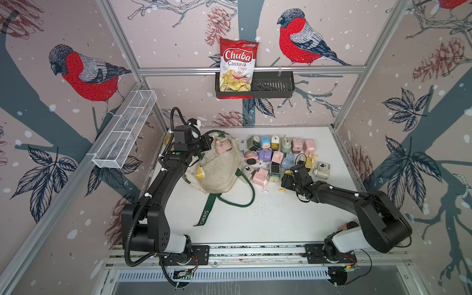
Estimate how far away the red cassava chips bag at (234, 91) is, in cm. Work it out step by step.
Opposite edges: (219, 91), (250, 91)
Physical span ~ 15.8 cm
Apparent span = 250 - 219 = 31 px
Focal length ~ 180 px
Depth = focal length * physical span / apparent span = 180 * 15.8 / 31 = 91.7 cm
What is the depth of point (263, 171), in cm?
95.1
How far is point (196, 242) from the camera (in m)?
0.796
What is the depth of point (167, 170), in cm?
54.4
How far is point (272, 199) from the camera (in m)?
0.909
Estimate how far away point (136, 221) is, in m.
0.401
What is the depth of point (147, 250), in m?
0.431
